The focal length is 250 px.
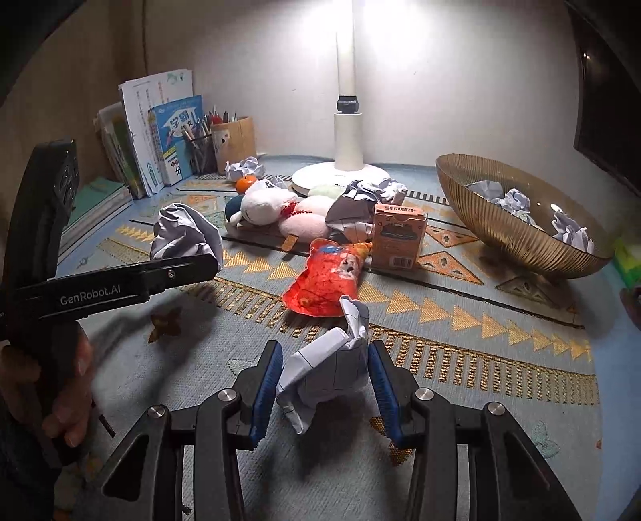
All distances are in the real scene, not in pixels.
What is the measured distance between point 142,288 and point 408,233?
0.185 metres

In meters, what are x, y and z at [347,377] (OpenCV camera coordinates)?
(0.011, 0.044, 0.111)

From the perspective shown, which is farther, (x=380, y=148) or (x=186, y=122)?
(x=186, y=122)

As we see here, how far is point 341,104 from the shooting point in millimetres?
312

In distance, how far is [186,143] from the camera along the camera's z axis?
0.463 m

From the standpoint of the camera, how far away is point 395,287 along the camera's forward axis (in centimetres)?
20.1

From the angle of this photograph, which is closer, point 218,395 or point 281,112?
point 218,395

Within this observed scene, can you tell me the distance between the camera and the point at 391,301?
0.620 feet

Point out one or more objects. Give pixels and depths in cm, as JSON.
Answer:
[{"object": "box", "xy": [397, 237], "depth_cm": 19.2}, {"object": "lamp", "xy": [347, 140], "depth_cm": 34.6}, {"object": "counter", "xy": [501, 361], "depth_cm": 13.9}, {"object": "plush toys", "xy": [281, 213], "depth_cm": 23.6}, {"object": "snack bag", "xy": [325, 281], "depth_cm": 17.7}, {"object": "bowl", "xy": [513, 233], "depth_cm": 16.1}]

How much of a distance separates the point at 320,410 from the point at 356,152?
375mm

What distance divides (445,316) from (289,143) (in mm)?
465

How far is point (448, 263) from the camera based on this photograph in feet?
0.726

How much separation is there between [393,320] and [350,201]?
4.49 inches

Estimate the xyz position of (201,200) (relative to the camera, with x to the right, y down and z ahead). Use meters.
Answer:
(-0.212, -0.146, 0.374)

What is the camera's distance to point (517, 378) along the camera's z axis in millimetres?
127

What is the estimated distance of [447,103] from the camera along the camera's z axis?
0.292 m

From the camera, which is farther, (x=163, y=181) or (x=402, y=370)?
(x=163, y=181)

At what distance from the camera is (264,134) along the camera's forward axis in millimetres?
469
